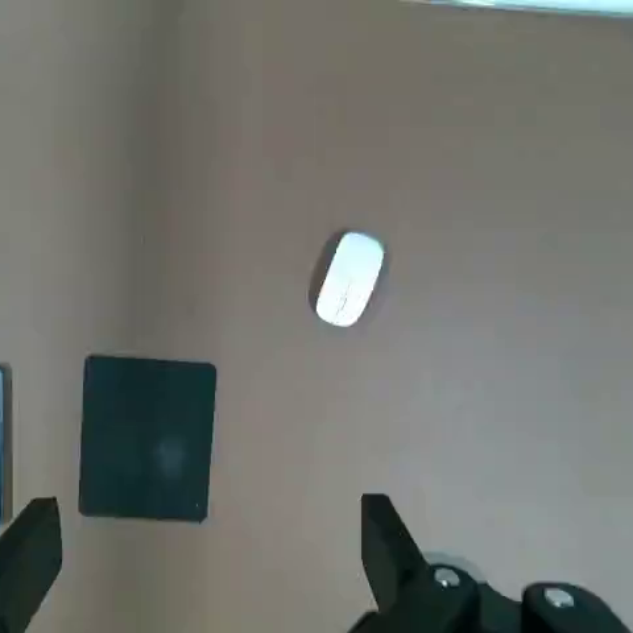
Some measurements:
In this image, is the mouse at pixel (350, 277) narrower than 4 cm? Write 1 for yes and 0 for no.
0
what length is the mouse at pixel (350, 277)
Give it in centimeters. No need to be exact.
11 cm
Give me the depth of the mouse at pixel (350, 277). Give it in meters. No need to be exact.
0.61 m
